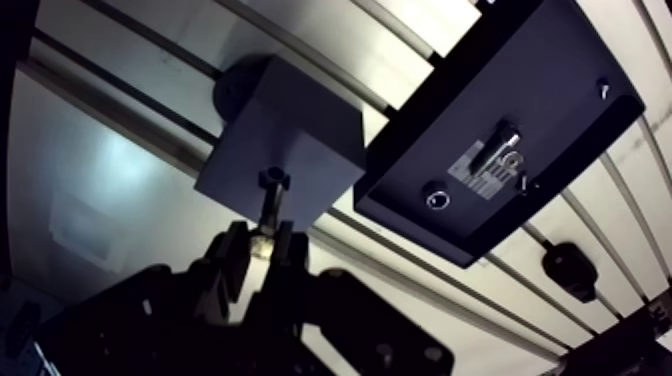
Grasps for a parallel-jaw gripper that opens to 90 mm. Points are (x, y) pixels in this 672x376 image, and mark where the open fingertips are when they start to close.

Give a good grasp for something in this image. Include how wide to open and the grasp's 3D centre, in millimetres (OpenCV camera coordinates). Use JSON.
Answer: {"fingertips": [[554, 288], [591, 257]], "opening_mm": 57, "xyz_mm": [265, 83, 355]}

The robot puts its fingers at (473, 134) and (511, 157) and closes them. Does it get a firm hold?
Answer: Yes

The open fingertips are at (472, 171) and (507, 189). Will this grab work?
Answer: No

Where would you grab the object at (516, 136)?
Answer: [[476, 138], [504, 158]]

